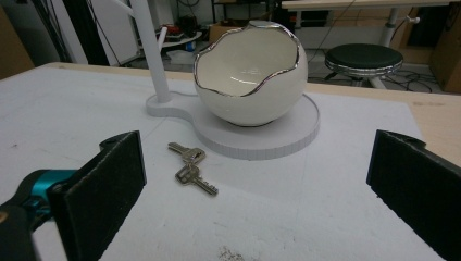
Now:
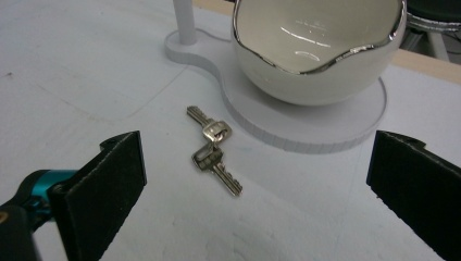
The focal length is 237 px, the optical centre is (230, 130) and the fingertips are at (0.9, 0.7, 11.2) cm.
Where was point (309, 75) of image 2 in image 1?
[249, 96]
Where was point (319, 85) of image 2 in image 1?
[258, 102]
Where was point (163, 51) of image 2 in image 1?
[145, 111]
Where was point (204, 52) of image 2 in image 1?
[178, 105]
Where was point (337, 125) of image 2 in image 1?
[285, 133]
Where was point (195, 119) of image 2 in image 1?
[175, 150]
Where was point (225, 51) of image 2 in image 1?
[195, 102]
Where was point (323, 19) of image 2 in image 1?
[259, 67]
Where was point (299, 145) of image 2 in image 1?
[258, 152]
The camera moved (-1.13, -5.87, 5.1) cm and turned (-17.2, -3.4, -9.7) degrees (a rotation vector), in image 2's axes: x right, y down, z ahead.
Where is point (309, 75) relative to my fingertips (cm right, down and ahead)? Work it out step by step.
Same point in image 1: (249, 96)
Lens distortion: small
With the camera's turn undone = (249, 96) rotated by (17.2, 3.4, 9.7) degrees = (278, 23)
Shift in y = 23 - 75 = -52 px
Pixels from centre = 23 - 130 = -107 px
Depth = (focal length · move down - pixels from centre · move ahead) / shift = (237 · (-5.87) - (-107) · 5.1) / (-52) = (-1391.19 - (-545.7)) / (-52) = -845.49 / (-52) = 16.3 cm
Right of the camera = (x - centre x) · depth / focal length = (309 - 230) · 16.3 / 237 = 5.4 cm
Down from the camera = (y - centre y) · depth / focal length = (75 - 130) · 16.3 / 237 = -3.8 cm
From the fingertips = (right, down, depth) - fingertips = (5.4, -3.8, 16.3) - (0.9, 0.7, 11.2) = (4.5, -4.5, 5.1) cm
Between the fingers? no
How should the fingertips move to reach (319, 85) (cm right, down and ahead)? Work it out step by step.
Same point in image 1: (258, 102)
Lens distortion: small
With the camera's turn undone = (258, 102) rotated by (17.2, 3.4, 9.7) degrees = (287, 32)
Shift in y = 32 - 85 = -53 px
Pixels from centre = 32 - 130 = -98 px
Depth = (focal length · move down - pixels from centre · move ahead) / shift = (237 · (-5.87) - (-98) · 5.1) / (-53) = (-1391.19 - (-499.8)) / (-53) = -891.39 / (-53) = 16.8 cm
Right of the camera = (x - centre x) · depth / focal length = (319 - 230) · 16.8 / 237 = 6.3 cm
Down from the camera = (y - centre y) · depth / focal length = (85 - 130) · 16.8 / 237 = -3.2 cm
From the fingertips = (right, down, depth) - fingertips = (6.3, -3.2, 16.8) - (0.9, 0.7, 11.2) = (5.4, -3.9, 5.6) cm
Between the fingers? no
